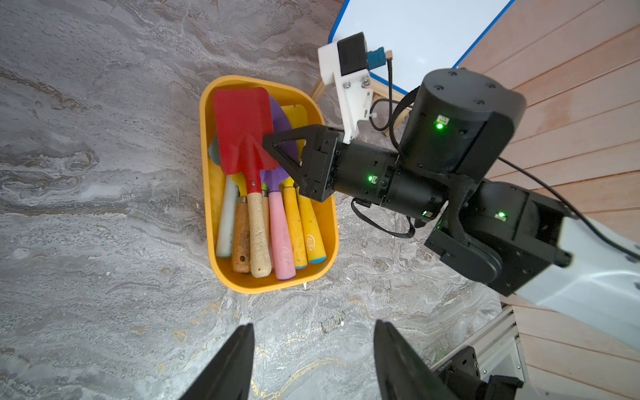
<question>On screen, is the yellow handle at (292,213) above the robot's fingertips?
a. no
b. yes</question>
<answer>b</answer>
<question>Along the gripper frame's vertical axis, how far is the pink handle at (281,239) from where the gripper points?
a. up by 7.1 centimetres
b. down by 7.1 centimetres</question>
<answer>b</answer>
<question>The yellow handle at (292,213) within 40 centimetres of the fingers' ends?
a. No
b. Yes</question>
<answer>b</answer>
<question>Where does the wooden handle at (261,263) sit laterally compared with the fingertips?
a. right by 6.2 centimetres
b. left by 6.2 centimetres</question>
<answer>b</answer>
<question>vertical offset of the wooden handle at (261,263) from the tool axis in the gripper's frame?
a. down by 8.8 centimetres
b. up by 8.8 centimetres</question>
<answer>a</answer>
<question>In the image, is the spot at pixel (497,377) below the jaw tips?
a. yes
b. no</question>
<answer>a</answer>
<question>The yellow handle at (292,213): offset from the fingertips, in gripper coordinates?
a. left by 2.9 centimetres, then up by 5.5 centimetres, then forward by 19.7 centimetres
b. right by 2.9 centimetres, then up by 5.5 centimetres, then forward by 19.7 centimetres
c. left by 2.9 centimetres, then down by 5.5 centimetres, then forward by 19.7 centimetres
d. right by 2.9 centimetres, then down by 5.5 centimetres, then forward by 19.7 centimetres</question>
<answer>c</answer>
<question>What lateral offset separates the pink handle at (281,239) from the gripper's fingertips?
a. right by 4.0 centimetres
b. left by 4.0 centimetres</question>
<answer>b</answer>
